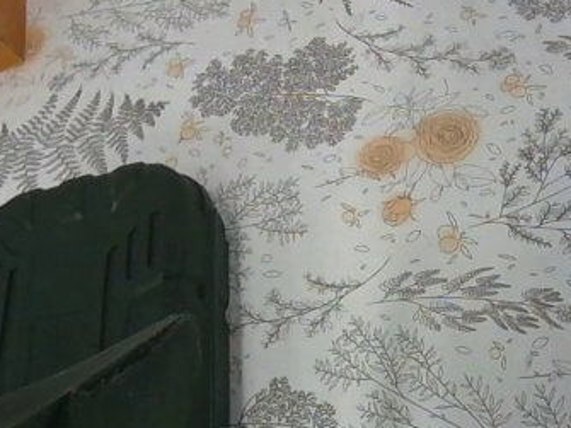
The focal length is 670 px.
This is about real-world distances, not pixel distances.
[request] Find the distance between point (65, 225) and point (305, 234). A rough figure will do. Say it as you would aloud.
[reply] Five inches.
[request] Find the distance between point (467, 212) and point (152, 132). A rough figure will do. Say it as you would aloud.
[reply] Nine inches.
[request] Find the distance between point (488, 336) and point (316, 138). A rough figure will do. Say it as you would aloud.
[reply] Seven inches.
